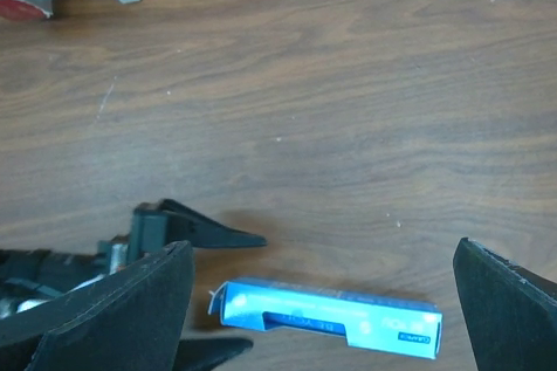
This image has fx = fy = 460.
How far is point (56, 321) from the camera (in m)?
0.08
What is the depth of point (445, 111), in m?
0.37
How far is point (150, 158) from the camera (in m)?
0.40
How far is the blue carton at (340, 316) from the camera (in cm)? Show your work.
Actual size ≈ 17.1 cm
Edge pixels: (213, 297), (440, 332)
Apparent size = √((440 − 213)² + (332 − 297)²) = 230 px
Distance from the camera = focal length × actual size ÷ apparent size = 460 × 17.1 ÷ 230 = 34.2 cm
